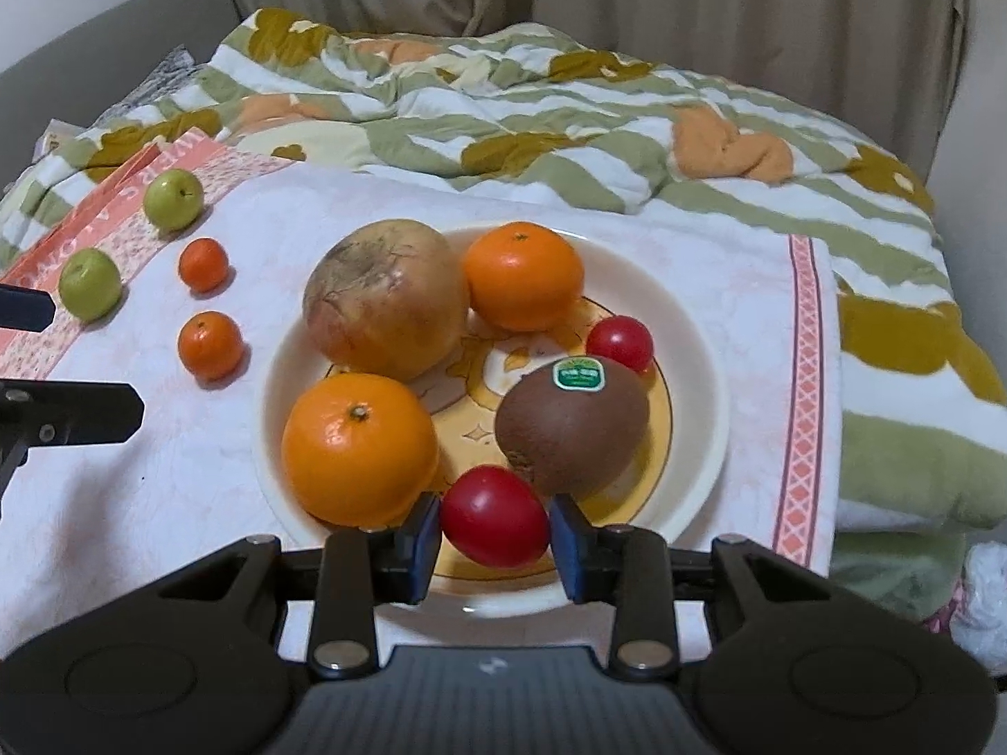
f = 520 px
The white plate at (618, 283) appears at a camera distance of 26 cm.
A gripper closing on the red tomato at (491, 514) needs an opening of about 3 cm.
